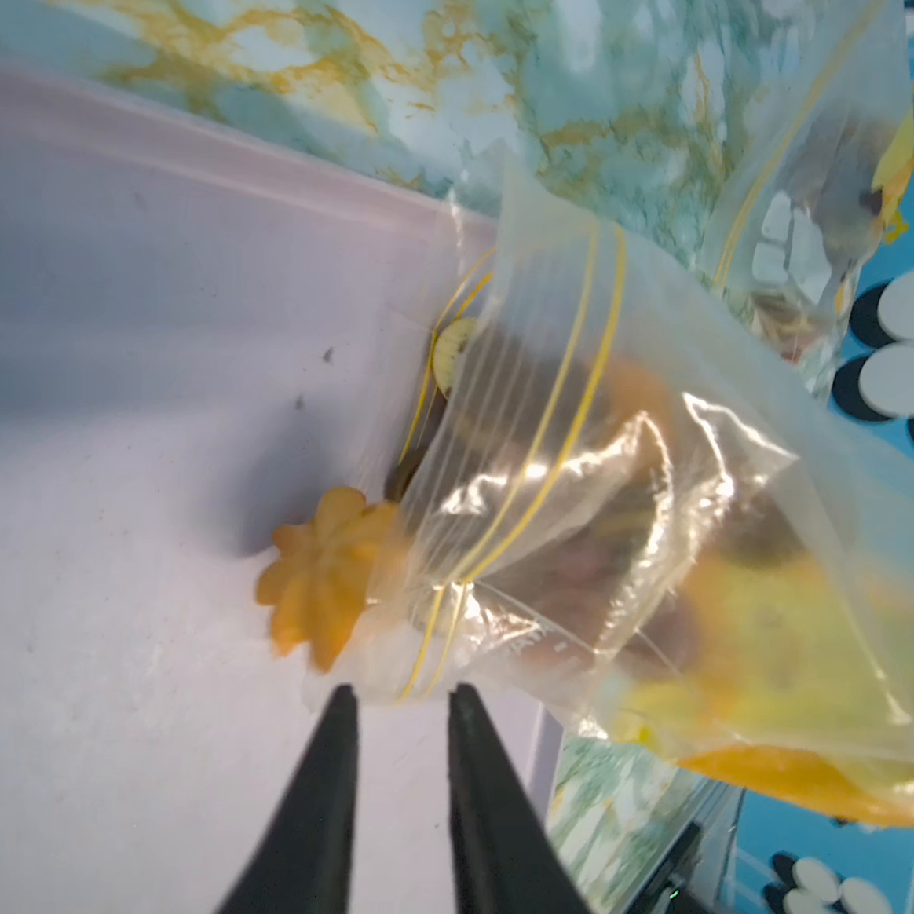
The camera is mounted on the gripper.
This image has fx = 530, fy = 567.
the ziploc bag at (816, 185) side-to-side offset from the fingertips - right by 10.5in
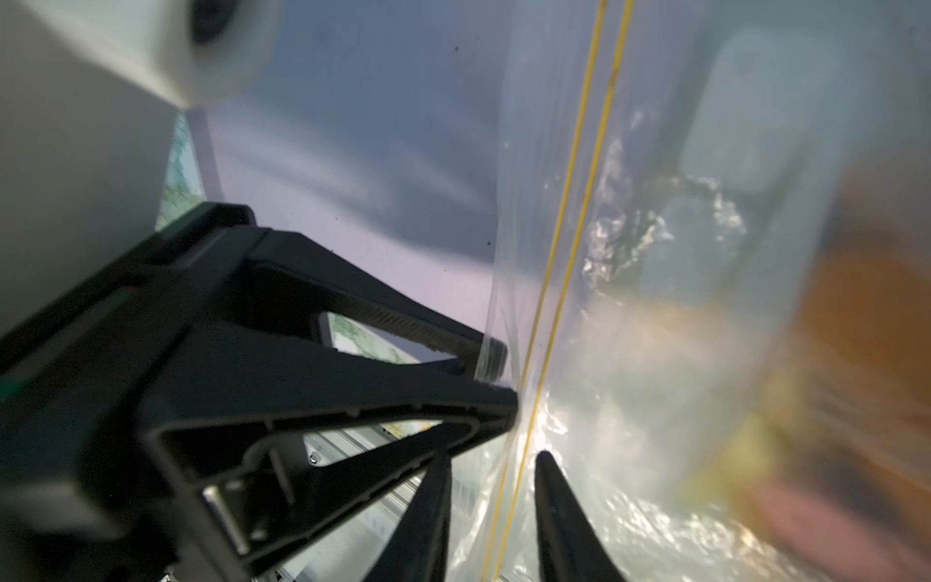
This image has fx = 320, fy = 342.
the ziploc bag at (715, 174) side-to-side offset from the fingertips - right by 2.8in
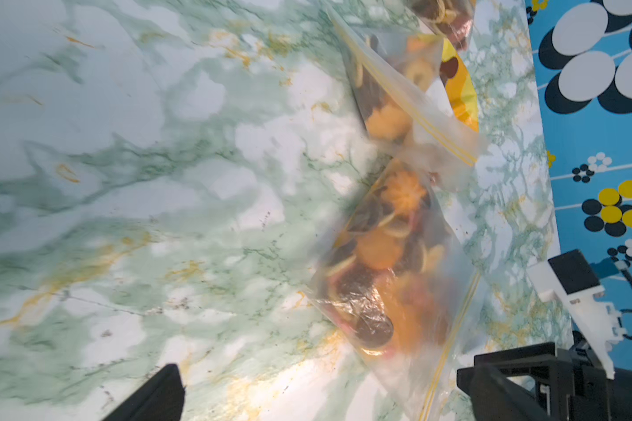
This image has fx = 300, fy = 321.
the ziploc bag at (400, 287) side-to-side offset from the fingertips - right by 2.7in
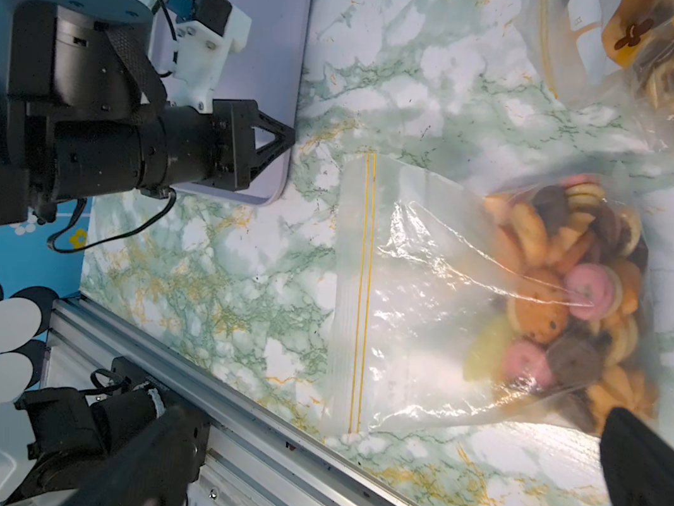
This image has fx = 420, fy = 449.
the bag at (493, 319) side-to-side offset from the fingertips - right by 3.0in
